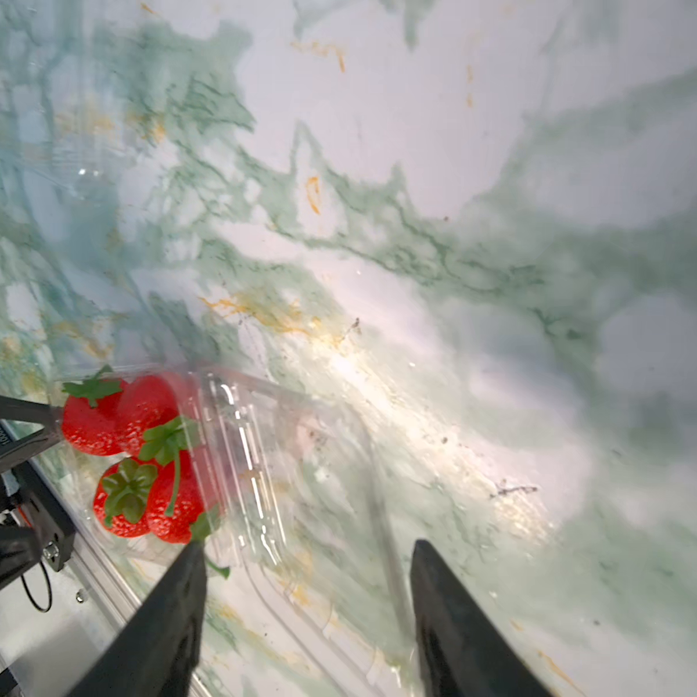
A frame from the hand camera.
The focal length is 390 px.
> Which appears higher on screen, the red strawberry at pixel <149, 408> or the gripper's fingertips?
the red strawberry at pixel <149, 408>
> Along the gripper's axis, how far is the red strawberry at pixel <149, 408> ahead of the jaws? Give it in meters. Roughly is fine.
0.09
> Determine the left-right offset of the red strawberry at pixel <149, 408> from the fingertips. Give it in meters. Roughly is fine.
left by 0.07
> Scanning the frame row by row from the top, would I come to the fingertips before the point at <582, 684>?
yes
